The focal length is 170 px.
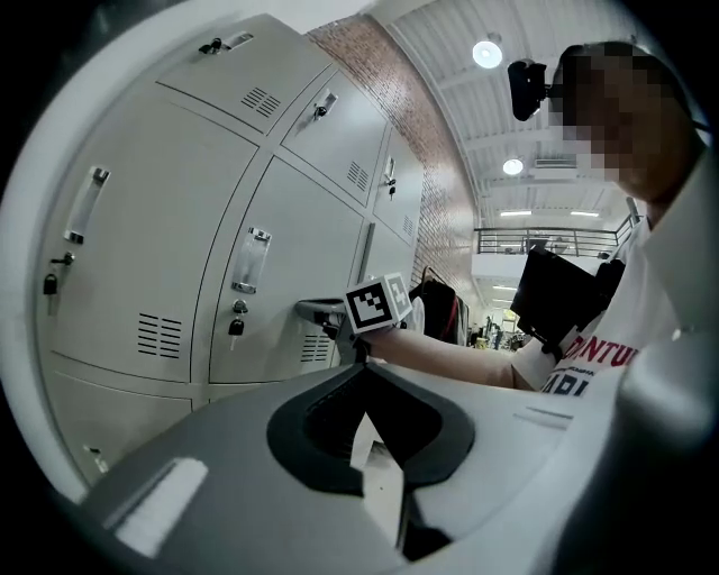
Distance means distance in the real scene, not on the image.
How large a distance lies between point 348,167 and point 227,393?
56.2 centimetres

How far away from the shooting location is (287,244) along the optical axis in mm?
298

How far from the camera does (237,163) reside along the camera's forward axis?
211 mm

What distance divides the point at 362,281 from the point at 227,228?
315 mm

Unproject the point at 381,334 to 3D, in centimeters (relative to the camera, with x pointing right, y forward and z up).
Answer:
(3.2, 24.6, -7.4)

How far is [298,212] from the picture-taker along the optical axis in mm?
308

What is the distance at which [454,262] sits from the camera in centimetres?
278.9

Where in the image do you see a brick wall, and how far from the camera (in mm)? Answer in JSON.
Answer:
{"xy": [434, 169], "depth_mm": 2022}

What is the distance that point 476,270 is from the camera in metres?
4.156

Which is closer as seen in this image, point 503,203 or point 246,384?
point 246,384

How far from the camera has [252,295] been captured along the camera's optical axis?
0.258 meters

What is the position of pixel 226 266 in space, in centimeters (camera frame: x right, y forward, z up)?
(-20.9, 22.4, 2.8)

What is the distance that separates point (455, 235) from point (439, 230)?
94.7 cm

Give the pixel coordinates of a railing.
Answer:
(527, 239)

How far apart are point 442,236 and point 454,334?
5.318 feet

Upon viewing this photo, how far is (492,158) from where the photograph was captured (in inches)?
137.84

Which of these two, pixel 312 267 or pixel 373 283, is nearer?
pixel 373 283

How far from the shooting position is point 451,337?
3.571 feet

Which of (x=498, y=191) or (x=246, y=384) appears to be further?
(x=498, y=191)
